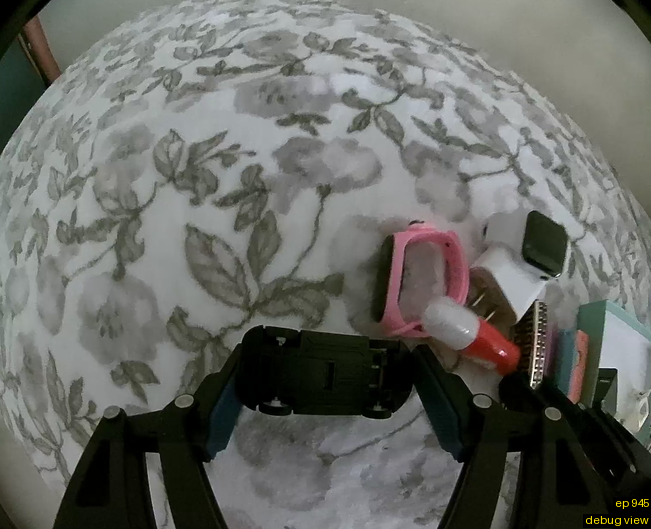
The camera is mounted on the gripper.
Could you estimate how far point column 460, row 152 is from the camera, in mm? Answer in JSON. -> {"answer_mm": 168}
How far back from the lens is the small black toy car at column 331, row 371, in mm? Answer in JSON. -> {"answer_mm": 101}
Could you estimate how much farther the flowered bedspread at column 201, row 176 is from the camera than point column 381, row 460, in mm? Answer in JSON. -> {"answer_mm": 35}
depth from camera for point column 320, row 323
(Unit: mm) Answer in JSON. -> {"answer_mm": 129}
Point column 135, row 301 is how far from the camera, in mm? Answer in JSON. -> {"answer_mm": 122}
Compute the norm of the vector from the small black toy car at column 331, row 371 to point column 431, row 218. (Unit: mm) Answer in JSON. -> {"answer_mm": 106}
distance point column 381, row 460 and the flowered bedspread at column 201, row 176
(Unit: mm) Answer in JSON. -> {"answer_mm": 193}
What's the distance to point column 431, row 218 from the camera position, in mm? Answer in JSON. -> {"answer_mm": 150}
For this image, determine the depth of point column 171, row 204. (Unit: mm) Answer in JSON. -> {"answer_mm": 140}
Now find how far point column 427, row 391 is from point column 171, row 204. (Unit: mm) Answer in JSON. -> {"answer_mm": 166}
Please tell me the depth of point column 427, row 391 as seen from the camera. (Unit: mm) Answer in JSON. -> {"answer_mm": 90}
